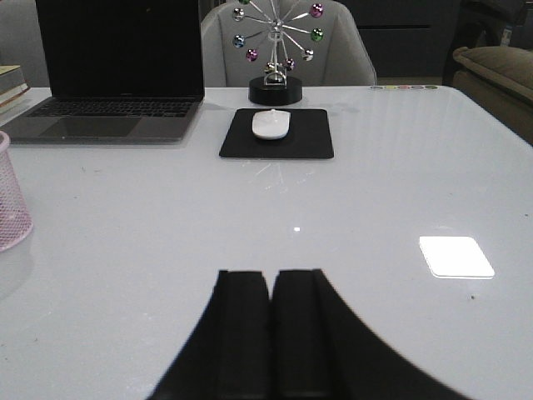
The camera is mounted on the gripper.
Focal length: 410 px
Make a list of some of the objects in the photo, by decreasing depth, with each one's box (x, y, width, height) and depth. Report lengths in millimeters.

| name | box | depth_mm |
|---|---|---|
| brown cushion | [453, 47, 80, 56] | 1289 |
| gray chair | [0, 0, 49, 87] | 1117 |
| gray chair | [202, 0, 174, 87] | 950 |
| laptop | [2, 0, 202, 143] | 787 |
| colorful ball desk ornament | [232, 0, 92, 106] | 766 |
| black mouse pad | [219, 108, 115, 51] | 633 |
| white computer mouse | [252, 109, 39, 31] | 624 |

